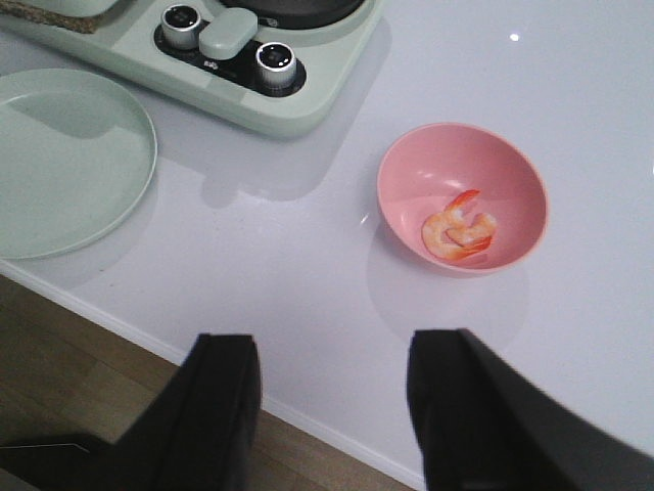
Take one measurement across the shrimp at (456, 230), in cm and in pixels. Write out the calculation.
Actual span ≈ 6.0 cm
Opposite edges: (427, 247), (487, 213)
Apparent span = √((487 - 427)² + (247 - 213)²) = 69 px
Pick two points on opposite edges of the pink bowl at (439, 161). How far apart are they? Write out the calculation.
Actual span ≈ 13.2 cm
Opposite edges: (383, 158), (541, 237)
Apparent span = √((541 - 383)² + (237 - 158)²) = 177 px
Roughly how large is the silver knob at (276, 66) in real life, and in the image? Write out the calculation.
Actual span ≈ 3.7 cm
Opposite edges: (273, 42), (280, 88)
Apparent span = √((280 - 273)² + (88 - 42)²) = 47 px
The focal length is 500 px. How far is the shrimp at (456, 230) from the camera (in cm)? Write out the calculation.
Depth = focal length · actual span / apparent span = 500 · 6.0 / 69 = 43.5 cm
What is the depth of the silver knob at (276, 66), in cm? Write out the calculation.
Depth = focal length · actual span / apparent span = 500 · 3.7 / 47 = 39.4 cm
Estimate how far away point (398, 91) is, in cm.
50.5
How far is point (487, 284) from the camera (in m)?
0.418
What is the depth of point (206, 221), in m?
0.420
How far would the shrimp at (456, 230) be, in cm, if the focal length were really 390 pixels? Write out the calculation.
Depth = focal length · actual span / apparent span = 390 · 6.0 / 69 = 33.9 cm
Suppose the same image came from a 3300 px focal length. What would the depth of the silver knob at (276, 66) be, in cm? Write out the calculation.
Depth = focal length · actual span / apparent span = 3300 · 3.7 / 47 = 259.8 cm
